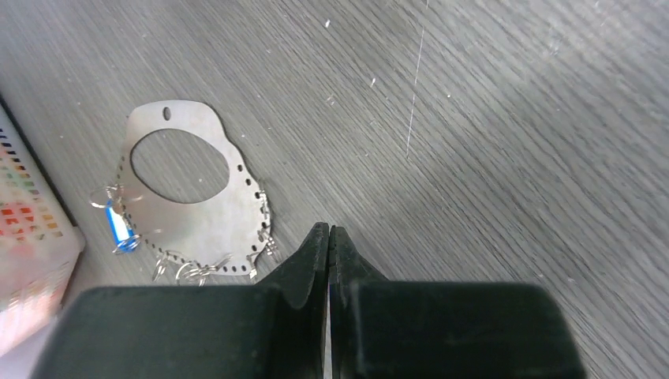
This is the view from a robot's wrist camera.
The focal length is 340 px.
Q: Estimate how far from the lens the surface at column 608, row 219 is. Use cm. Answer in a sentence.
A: It's 11.3 cm away.
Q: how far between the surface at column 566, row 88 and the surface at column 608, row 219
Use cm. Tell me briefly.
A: 4.6 cm
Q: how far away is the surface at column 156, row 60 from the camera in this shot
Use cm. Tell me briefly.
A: Approximately 22.2 cm.
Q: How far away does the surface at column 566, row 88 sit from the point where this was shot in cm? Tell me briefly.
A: Roughly 11.1 cm from the viewpoint.
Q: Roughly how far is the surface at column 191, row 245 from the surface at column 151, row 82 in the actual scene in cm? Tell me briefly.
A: About 11.6 cm.
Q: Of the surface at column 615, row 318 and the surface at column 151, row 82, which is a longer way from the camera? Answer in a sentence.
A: The surface at column 151, row 82 is farther.
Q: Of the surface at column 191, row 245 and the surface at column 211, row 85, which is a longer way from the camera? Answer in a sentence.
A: It would be the surface at column 191, row 245.
